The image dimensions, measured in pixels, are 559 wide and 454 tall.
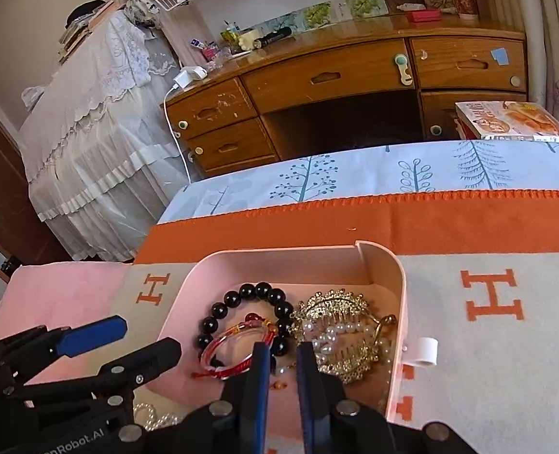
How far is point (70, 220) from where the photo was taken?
1.45 metres

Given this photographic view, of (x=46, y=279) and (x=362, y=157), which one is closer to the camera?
(x=362, y=157)

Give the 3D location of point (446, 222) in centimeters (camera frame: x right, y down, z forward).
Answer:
(14.6, -0.9, 23.1)

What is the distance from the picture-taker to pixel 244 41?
3.476 feet

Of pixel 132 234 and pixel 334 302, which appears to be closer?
pixel 334 302

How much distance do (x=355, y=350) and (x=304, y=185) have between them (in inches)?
8.43

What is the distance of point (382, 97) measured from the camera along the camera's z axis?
81.0 cm

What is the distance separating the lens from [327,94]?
0.80 metres

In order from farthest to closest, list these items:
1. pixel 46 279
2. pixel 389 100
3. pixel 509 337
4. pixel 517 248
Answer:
pixel 46 279, pixel 389 100, pixel 517 248, pixel 509 337

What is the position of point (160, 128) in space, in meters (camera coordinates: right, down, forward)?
(-0.477, -0.415, 1.092)

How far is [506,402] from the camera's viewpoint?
117mm

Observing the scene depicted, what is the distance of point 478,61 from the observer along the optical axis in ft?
1.82

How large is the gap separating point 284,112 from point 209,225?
760mm

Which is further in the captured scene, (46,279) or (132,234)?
(132,234)

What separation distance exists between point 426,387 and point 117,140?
1221mm

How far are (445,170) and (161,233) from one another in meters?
0.38

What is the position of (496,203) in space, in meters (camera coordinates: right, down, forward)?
(0.201, -0.031, 0.221)

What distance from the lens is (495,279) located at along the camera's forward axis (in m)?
0.18

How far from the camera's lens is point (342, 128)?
3.420 ft

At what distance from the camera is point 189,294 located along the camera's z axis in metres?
0.24

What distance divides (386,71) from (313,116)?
358 mm

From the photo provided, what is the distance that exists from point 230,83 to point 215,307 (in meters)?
0.80

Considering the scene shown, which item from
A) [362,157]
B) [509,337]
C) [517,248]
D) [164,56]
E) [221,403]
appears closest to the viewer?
[221,403]
